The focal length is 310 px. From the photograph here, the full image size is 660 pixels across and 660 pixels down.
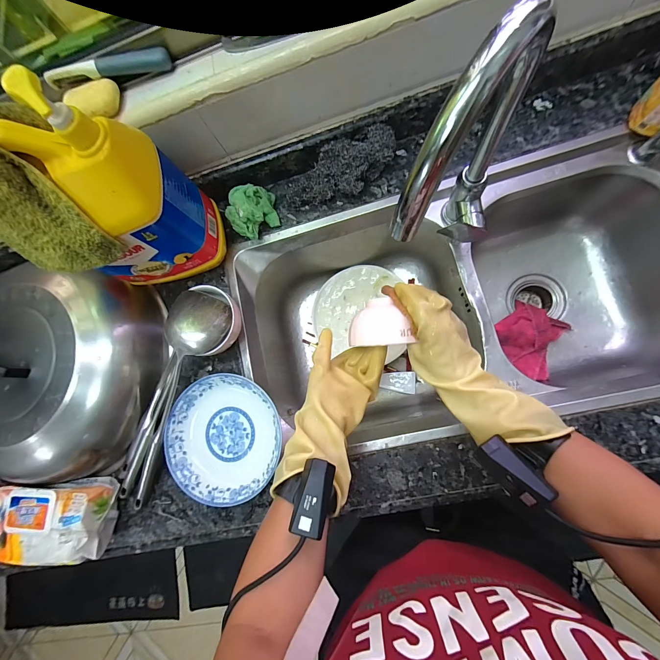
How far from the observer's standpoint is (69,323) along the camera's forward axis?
1.570 feet

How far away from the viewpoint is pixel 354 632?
0.236 meters

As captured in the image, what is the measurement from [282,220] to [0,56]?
47.9cm

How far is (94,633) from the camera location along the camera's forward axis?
1.315 m

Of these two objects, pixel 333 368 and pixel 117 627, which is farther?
pixel 117 627

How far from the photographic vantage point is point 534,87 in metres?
0.485

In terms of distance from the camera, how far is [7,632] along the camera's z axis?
135.4 cm

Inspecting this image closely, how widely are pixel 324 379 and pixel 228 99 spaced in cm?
40.9

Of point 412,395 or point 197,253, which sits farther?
point 412,395

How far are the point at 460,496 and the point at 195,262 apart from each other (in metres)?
0.539

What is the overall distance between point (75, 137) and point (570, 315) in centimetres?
82.3

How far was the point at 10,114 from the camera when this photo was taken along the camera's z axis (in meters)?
0.316

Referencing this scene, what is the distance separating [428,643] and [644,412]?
1.377ft

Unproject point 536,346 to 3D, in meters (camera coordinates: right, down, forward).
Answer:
(0.404, 0.033, 0.599)

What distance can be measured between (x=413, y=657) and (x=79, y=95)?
0.690m

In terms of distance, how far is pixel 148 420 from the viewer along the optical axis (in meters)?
0.506

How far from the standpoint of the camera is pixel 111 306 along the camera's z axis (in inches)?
19.96

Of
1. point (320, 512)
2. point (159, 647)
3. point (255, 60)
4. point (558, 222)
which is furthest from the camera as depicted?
point (159, 647)

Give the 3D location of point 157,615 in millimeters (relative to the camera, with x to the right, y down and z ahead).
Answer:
(-706, 1172, 1257)

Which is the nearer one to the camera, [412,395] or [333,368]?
[333,368]

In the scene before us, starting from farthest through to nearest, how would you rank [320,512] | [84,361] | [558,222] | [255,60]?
[558,222] > [84,361] > [255,60] > [320,512]

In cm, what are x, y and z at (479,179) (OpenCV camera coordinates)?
(19.9, -20.1, 41.0)

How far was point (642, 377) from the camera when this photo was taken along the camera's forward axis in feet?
1.449
